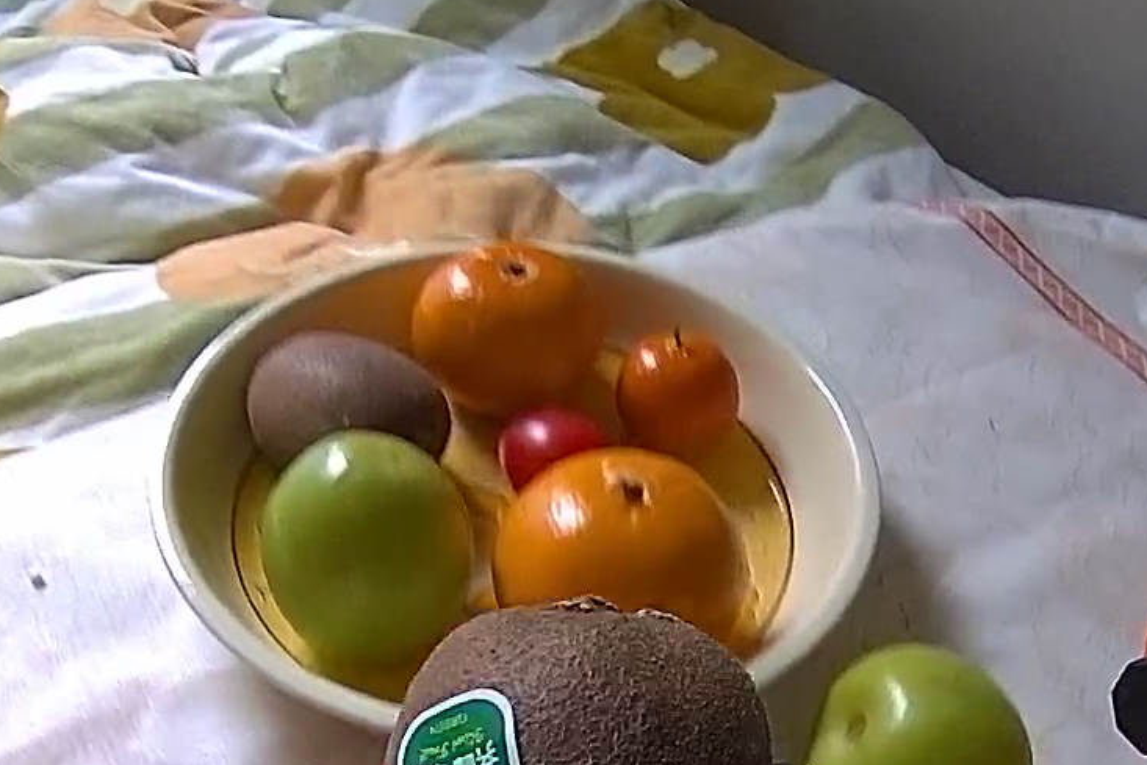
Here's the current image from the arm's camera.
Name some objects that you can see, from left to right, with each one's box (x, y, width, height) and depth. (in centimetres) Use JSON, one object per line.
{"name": "cream bowl", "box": [152, 242, 727, 493], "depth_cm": 34.2}
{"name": "green apple", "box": [260, 430, 213, 238], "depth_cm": 27.2}
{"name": "orange fruit", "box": [410, 241, 192, 177], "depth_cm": 34.3}
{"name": "orange fruit", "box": [493, 447, 257, 202], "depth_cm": 27.0}
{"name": "red cherry tomato", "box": [498, 407, 112, 84], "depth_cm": 33.1}
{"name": "orange fruit", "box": [615, 329, 125, 131], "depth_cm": 34.6}

